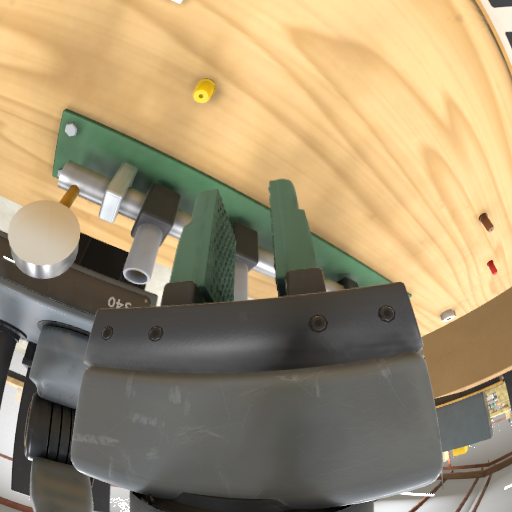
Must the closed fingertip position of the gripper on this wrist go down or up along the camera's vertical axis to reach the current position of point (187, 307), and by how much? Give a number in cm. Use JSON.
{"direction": "down", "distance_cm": 3.5}

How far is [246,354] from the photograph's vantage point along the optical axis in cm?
6.0

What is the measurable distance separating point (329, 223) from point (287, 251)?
209mm

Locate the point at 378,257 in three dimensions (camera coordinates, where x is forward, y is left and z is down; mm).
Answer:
(328, -163, 2)

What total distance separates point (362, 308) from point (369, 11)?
0.642ft

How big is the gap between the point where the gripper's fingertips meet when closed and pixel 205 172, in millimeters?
120

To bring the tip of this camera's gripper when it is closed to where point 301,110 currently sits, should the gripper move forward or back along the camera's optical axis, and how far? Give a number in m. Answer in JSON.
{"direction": "forward", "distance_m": 0.053}

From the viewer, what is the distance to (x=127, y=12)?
0.112 meters

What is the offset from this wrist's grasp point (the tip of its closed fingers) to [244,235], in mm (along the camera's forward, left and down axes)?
(119, 8, 1)

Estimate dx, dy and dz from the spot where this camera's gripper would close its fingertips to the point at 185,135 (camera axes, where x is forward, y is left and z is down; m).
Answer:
(0.068, 0.055, -0.078)

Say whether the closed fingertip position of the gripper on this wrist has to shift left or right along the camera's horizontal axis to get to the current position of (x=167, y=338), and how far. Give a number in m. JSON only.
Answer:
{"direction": "left", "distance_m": 0.021}

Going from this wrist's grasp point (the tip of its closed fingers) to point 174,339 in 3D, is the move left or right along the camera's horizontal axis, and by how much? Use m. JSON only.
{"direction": "left", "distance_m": 0.019}

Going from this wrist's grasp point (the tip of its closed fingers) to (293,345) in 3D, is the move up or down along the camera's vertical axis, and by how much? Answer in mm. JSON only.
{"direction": "down", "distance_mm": 42}

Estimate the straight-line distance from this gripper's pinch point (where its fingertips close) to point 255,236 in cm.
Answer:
12.9

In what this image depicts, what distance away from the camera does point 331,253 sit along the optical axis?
12.23 inches

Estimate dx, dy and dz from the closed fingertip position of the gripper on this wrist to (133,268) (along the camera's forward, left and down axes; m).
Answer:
(0.041, 0.082, 0.029)

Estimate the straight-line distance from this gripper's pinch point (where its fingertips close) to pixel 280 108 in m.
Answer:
0.108

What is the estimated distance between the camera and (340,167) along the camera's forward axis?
224 millimetres

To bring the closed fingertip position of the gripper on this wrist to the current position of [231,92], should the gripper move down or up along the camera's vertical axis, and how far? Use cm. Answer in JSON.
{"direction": "up", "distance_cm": 10.1}

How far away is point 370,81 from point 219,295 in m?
0.189
